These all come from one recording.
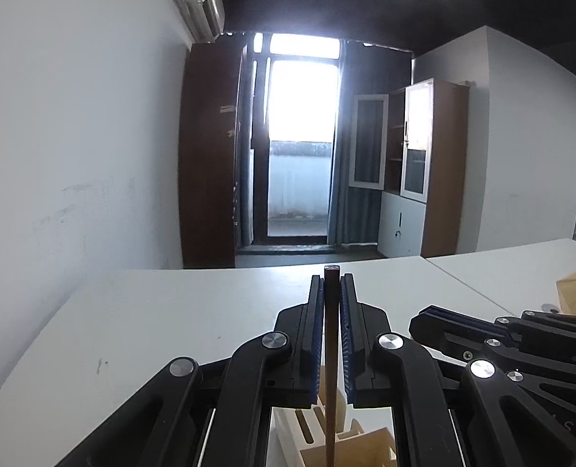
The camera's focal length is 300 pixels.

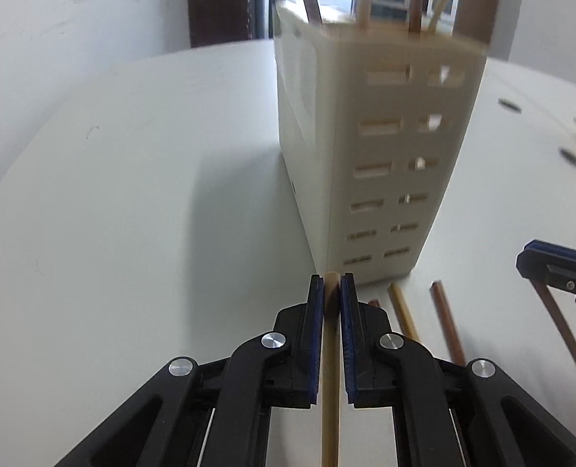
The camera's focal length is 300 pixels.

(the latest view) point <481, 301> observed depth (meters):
0.19
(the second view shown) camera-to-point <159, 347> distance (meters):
0.18
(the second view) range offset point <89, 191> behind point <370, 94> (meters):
0.20
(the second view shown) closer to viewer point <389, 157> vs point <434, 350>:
point <389, 157>
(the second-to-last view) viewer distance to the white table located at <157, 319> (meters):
0.62
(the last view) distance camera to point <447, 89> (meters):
0.10
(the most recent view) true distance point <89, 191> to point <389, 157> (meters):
0.34
